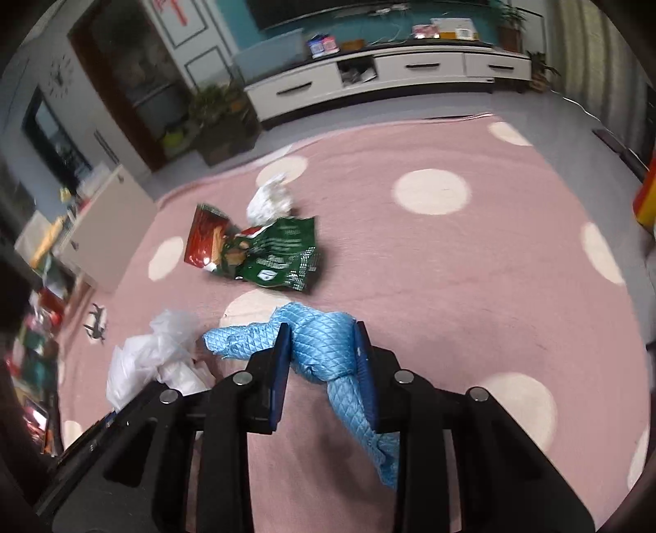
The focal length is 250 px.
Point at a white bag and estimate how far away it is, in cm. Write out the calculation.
Pixel: (272, 202)
Opposite edges: (248, 205), (290, 195)
Apparent size = √((290 - 248)² + (205 - 195)²) = 43 px
Physical size ≈ 4.1 cm
Distance = focal length × physical size / apparent size = 250 × 4.1 / 43 = 23.8 cm
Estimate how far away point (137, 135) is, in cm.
184.9
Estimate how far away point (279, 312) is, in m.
0.142
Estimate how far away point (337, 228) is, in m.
0.225
